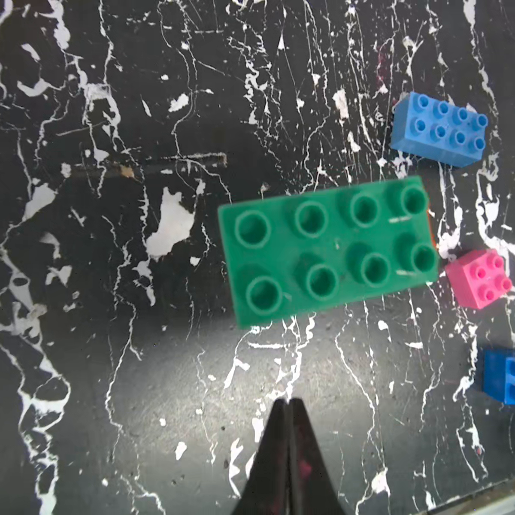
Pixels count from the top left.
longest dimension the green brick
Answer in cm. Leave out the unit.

6.1

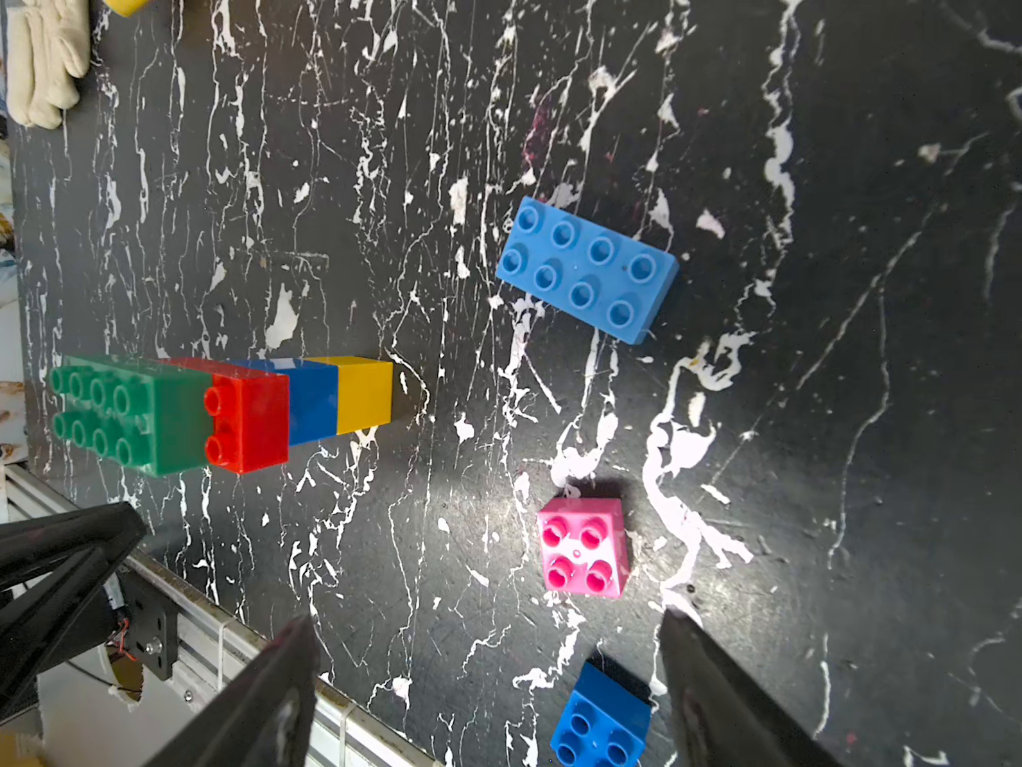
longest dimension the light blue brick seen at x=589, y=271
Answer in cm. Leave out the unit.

6.5

